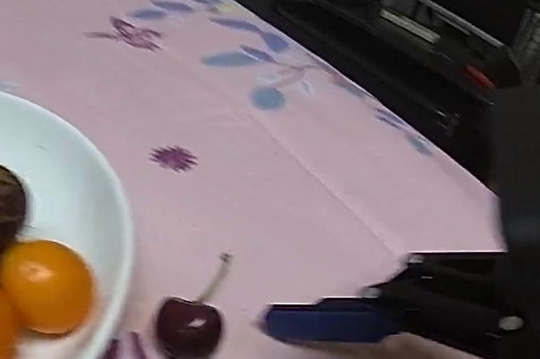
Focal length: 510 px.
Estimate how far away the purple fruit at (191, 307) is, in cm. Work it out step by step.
True size ≈ 2.3 cm
Edge pixels: (162, 304), (218, 310)
Size in pixels = √((218 - 162)² + (310 - 304)²) = 56 px
Distance = focal length × true size / size in pixels = 510 × 2.3 / 56 = 20.9 cm
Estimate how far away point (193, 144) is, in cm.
32.8
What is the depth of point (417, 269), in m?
0.205
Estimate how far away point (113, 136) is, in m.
0.318
